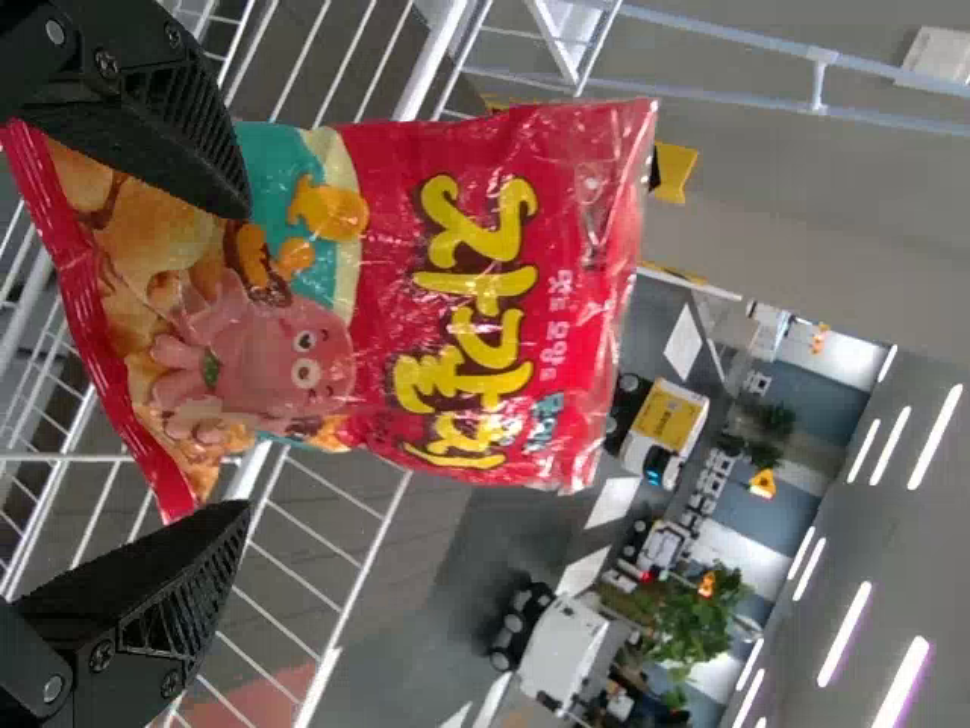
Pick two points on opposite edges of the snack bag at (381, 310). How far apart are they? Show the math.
Actual size ≈ 21.8 cm
Edges: (69, 322), (625, 301)
Size in pixels = √((625 − 69)² + (322 − 301)²) = 556 px
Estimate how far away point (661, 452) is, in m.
4.328
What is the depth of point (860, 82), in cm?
118.5
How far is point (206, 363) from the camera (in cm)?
21.4
